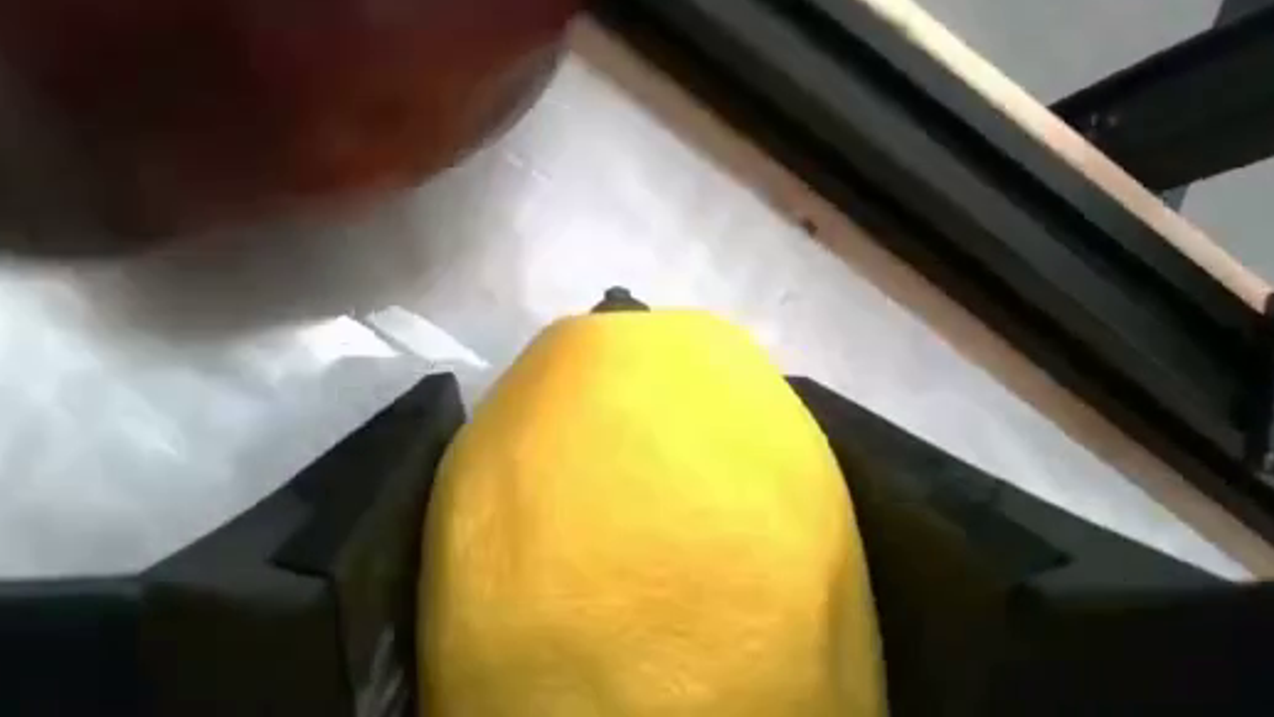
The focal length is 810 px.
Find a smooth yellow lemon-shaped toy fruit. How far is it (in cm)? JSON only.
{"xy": [644, 595], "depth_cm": 6.9}
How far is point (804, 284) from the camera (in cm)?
12.7
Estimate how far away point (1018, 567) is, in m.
0.06
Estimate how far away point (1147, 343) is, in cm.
12.5
